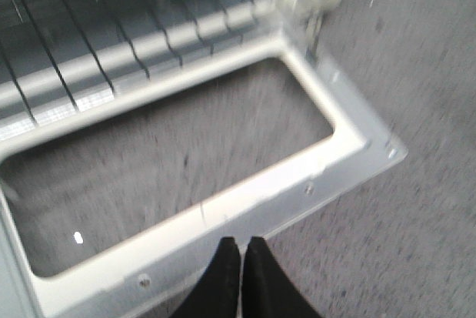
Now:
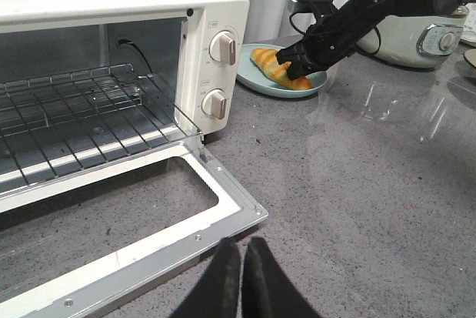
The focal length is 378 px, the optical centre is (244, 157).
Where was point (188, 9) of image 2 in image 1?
out of view
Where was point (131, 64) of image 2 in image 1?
out of view
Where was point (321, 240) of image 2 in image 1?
[468, 189]
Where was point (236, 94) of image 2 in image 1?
out of view
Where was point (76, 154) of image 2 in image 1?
[135, 48]
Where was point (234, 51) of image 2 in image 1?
out of view
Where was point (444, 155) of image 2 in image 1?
out of view
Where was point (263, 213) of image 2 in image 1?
[399, 154]
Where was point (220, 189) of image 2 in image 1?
[337, 108]
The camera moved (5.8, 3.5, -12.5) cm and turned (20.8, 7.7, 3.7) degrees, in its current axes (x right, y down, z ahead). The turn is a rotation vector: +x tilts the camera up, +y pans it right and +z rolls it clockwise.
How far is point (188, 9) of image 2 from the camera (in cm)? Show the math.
In image 1: out of view, so can't triangulate
Depth ≈ 37.4 cm
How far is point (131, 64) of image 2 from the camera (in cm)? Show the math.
In image 1: out of view, so can't triangulate
Depth ≈ 50.2 cm
